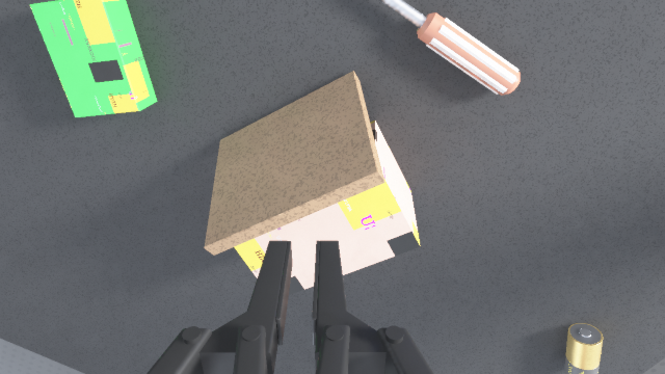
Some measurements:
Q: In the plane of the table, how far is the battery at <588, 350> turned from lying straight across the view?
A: 80 degrees
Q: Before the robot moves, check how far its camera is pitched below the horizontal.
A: 63 degrees
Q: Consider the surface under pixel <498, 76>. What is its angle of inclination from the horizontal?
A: 7 degrees
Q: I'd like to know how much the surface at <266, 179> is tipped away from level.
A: 68 degrees
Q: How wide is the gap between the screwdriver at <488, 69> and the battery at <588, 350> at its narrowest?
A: 22.6 cm
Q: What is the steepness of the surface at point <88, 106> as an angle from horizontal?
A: 0 degrees
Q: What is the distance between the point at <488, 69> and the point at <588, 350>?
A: 25.8 cm
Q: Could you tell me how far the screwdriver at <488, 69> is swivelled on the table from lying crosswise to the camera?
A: 32 degrees
